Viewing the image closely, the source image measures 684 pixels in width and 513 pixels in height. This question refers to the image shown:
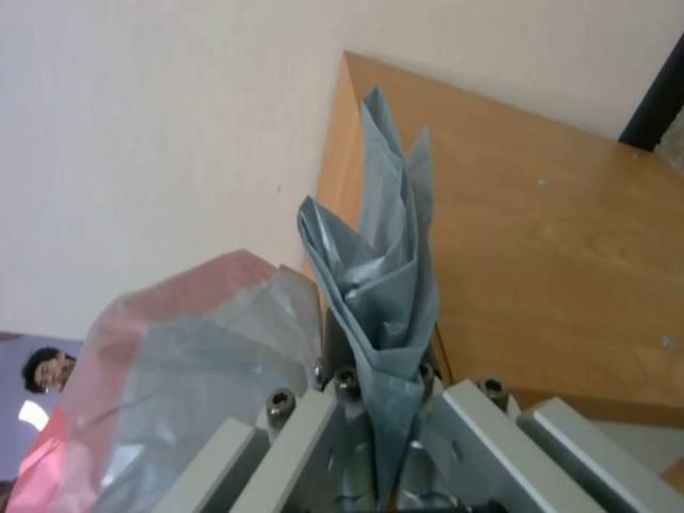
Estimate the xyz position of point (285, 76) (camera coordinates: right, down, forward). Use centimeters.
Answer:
(-6.5, -15.3, 39.6)

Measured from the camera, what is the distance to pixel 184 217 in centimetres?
46.8

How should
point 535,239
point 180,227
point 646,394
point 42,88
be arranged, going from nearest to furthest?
point 646,394 → point 535,239 → point 42,88 → point 180,227

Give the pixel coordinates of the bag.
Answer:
[385, 301]

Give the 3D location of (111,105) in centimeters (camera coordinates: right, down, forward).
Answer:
(-25.9, -12.6, 38.7)

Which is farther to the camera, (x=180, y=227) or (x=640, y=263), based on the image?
(x=180, y=227)

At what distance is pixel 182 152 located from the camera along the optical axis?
0.424 meters

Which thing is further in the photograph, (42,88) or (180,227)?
(180,227)

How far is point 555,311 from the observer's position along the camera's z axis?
188mm

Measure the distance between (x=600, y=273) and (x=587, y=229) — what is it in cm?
4.8

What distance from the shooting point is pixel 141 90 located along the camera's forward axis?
0.384 m

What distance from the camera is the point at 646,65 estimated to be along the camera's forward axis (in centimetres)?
45.4

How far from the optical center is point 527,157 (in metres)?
0.327

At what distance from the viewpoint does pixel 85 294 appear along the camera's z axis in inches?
20.08

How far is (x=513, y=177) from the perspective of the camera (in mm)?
289

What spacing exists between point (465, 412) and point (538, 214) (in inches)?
8.74

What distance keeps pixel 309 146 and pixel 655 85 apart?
0.463 m

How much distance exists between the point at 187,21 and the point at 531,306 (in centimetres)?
37.3
